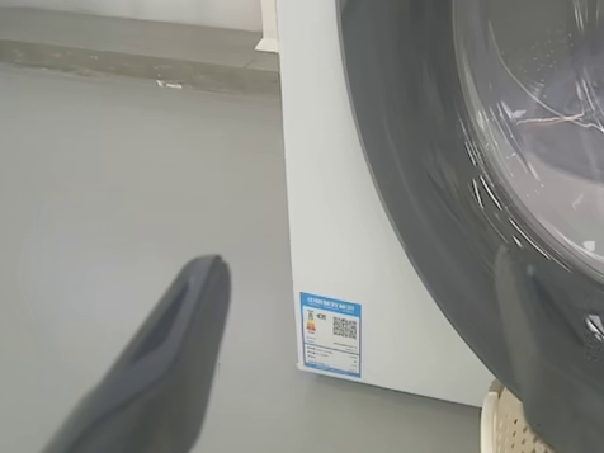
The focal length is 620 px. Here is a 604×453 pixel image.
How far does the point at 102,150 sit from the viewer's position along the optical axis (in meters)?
1.184

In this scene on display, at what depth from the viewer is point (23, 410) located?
70.4cm

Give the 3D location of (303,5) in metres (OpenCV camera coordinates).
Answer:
(0.001, -0.170, 0.464)

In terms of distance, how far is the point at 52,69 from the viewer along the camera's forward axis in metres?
1.485

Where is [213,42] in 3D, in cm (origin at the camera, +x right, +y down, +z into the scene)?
(-20.0, -42.0, 140.8)

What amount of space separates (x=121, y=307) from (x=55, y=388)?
0.133 metres

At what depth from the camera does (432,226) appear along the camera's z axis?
48.8 centimetres

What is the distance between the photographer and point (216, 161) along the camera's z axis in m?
1.149

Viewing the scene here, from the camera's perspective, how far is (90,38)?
1437 mm

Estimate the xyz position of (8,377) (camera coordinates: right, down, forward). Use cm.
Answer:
(-32.1, 16.5, 74.6)

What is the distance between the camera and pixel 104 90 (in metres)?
1.412

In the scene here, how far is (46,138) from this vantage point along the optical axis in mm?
1240

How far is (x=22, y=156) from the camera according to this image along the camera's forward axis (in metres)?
1.199
